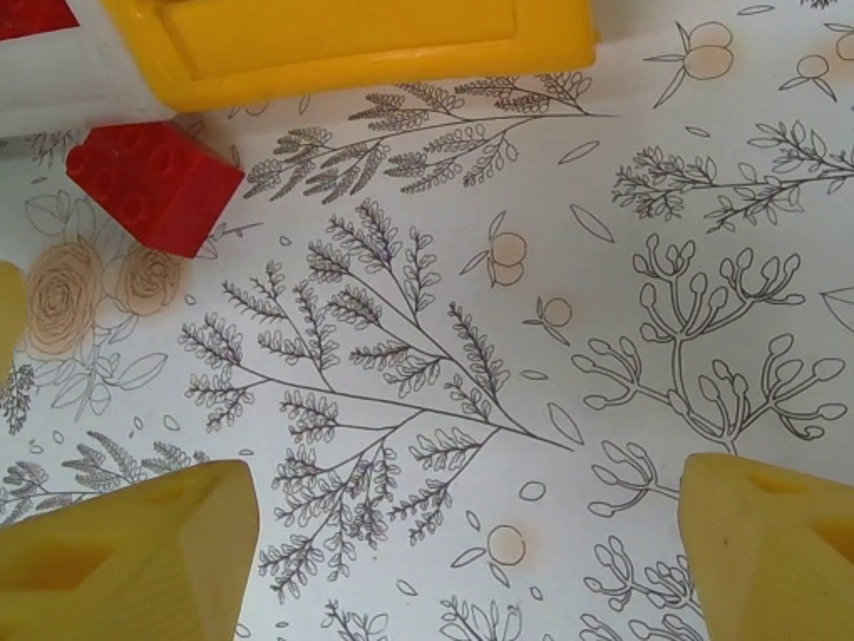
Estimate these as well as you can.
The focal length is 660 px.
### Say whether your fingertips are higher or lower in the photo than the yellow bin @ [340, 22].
lower

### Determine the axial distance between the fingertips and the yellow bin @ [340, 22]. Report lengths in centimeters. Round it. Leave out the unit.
9

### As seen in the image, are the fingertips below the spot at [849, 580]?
no

